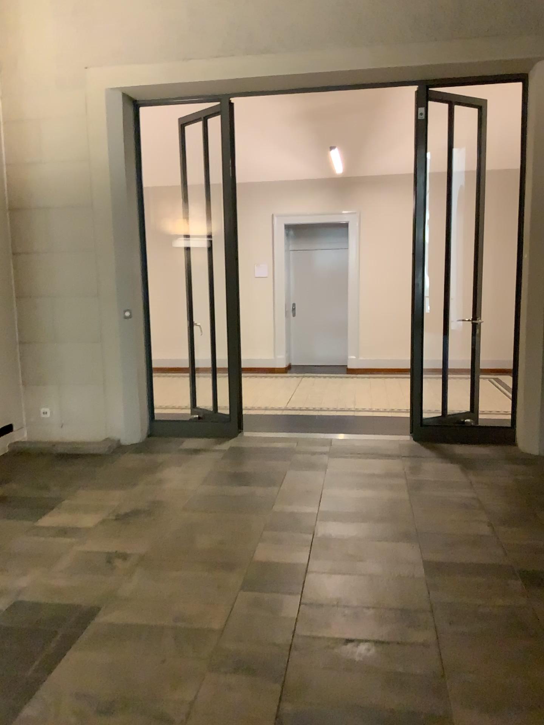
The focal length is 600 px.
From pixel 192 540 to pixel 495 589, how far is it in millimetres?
1643

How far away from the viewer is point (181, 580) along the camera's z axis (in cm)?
304

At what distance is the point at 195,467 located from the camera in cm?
478

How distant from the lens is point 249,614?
2.72 m

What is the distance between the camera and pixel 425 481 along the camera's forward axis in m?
4.34

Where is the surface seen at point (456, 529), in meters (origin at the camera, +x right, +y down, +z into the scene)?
(1.09, 1.03, 3.53)

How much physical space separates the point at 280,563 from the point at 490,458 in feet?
7.69

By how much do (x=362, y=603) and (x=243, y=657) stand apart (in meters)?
0.65

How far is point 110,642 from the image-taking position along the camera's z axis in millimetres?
2547

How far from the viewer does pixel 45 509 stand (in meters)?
4.00

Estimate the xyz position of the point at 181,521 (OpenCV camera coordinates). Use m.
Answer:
(-0.56, 1.04, 3.76)

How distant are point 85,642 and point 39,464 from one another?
103 inches

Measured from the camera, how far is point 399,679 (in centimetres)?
227

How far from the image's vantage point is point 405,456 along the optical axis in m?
4.94

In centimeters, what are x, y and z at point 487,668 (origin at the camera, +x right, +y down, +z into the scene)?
(83, 121, 231)

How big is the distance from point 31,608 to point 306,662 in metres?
1.34

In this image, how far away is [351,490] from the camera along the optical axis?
421 centimetres
